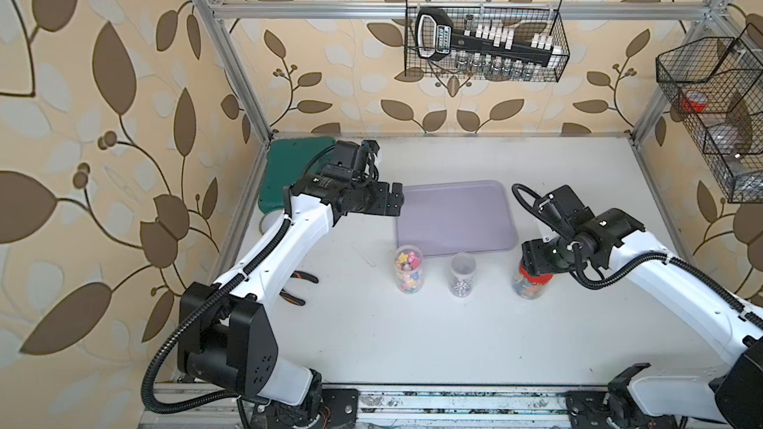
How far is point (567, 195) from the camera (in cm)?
65.1
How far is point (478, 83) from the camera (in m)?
1.130
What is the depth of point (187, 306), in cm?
43.0
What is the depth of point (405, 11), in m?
0.908
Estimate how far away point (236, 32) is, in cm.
99.7
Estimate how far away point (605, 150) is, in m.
1.194
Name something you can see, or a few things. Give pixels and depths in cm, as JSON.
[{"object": "black socket set rail", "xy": [480, 50], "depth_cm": 87.3}, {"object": "clear jar dark beads", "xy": [462, 268], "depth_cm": 86.5}, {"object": "clear jar colourful candies", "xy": [408, 259], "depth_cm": 86.6}]
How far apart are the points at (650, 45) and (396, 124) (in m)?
0.740
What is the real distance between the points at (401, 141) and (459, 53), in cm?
39.9
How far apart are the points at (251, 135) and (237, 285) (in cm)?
86.1
